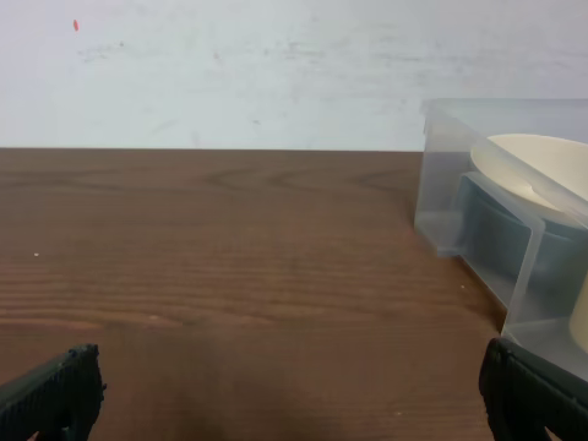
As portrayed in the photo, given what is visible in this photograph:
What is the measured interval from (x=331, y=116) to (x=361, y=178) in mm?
112

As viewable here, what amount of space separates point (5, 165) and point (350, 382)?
1.752 feet

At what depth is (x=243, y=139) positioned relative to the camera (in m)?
0.604

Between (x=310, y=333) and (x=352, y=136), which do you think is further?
(x=352, y=136)

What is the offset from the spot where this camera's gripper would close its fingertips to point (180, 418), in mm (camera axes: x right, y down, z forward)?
(-68, 91, 152)

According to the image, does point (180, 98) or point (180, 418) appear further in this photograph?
point (180, 98)

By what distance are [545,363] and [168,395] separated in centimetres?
24.0

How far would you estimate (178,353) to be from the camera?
28.8 cm

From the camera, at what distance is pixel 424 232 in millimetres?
438

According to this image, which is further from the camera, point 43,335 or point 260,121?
point 260,121

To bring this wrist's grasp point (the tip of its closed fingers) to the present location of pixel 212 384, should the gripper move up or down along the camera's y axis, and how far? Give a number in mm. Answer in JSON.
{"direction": "down", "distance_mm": 78}

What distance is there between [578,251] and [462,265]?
0.390 ft

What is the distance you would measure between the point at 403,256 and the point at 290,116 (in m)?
0.290

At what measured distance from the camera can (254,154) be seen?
0.597 metres

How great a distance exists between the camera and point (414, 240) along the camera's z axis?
0.431 m

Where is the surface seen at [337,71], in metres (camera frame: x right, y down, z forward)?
(0.061, -0.209, 0.560)

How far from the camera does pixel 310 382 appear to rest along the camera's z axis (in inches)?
10.83

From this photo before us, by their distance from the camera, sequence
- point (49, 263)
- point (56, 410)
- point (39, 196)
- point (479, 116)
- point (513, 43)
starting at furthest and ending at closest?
point (513, 43), point (39, 196), point (479, 116), point (49, 263), point (56, 410)

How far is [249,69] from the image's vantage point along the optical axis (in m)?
0.548

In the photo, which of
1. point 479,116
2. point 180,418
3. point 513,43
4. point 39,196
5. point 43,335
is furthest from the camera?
point 513,43

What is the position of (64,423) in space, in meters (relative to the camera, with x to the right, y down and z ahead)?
(-0.047, 0.041, 0.079)

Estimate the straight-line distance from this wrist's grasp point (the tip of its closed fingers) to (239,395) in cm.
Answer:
19.1

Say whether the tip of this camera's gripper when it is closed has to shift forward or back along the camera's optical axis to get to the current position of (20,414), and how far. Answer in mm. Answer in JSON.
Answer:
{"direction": "back", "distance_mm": 29}

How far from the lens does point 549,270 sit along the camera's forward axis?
0.980 feet

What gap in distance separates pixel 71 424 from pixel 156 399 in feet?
0.642

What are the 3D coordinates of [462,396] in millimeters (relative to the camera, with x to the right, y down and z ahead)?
(115, 120, 274)

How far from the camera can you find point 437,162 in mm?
394
